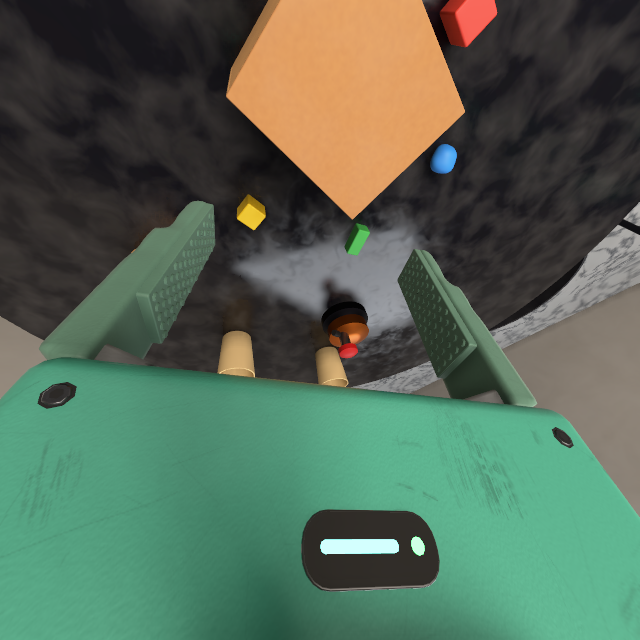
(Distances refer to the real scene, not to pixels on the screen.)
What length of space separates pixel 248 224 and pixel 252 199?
31mm

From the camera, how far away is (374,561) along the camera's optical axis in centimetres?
3.3

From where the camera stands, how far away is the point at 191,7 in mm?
214

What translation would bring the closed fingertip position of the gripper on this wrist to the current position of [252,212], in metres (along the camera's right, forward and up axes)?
(-0.083, 0.186, 0.096)

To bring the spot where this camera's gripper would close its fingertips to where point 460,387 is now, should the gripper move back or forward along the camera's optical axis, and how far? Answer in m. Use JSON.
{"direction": "back", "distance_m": 0.042}

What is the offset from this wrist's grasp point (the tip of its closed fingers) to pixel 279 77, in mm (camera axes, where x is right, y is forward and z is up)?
(-25, 32, 121)

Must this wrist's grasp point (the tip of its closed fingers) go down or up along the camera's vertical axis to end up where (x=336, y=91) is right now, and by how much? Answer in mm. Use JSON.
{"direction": "up", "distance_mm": 122}

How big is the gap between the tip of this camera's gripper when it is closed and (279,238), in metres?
0.27

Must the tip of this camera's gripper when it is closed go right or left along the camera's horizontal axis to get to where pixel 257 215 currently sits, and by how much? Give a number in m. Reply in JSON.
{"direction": "left", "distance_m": 0.078}

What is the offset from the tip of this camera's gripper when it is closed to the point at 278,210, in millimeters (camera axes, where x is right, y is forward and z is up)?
(-55, 218, 112)

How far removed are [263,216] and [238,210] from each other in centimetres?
3.4

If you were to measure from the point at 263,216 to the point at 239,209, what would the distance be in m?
0.03

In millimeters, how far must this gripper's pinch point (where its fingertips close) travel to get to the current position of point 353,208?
137

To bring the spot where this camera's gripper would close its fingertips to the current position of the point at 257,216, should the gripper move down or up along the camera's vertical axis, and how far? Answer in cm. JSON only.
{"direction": "up", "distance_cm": 9.3}

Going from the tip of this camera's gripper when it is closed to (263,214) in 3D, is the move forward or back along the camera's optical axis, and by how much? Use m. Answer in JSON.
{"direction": "forward", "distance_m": 0.192}

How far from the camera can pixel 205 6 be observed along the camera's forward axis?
8.47 inches

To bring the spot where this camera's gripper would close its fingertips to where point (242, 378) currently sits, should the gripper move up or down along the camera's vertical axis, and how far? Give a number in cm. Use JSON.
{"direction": "down", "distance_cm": 5.1}

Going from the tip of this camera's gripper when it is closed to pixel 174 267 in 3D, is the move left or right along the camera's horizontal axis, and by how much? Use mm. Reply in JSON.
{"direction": "left", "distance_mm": 48}

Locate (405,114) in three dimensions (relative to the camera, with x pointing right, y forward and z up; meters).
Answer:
(0.066, 0.202, 0.160)

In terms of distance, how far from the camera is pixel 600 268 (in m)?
1.91
